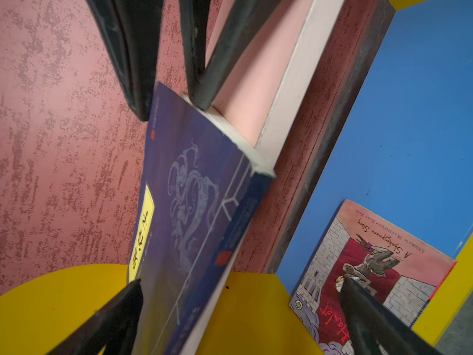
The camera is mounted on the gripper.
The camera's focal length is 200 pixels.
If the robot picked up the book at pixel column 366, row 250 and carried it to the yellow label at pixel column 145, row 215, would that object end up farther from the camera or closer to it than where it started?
closer
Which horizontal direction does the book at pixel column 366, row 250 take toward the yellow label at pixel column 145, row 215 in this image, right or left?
left
